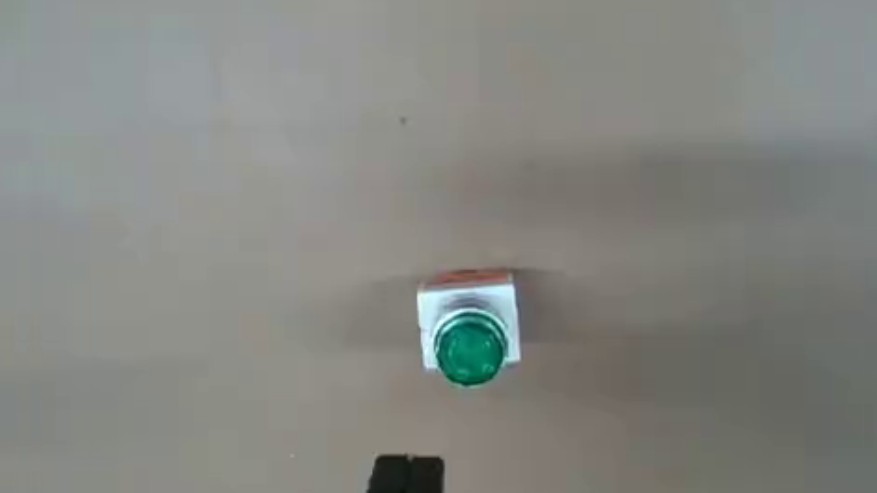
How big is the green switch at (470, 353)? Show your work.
Real span ≈ 2.4 cm
Edge pixels: (470, 313), (470, 386)
Span in pixels = 386 - 313 = 73 px
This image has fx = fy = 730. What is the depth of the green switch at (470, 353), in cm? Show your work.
Distance = focal length * real span / span in pixels = 730 * 2.4 / 73 = 24.0 cm
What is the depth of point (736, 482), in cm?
32.0
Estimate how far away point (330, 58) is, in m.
0.29
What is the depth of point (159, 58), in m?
0.29
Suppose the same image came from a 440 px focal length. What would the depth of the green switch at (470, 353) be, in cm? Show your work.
Distance = focal length * real span / span in pixels = 440 * 2.4 / 73 = 14.5 cm
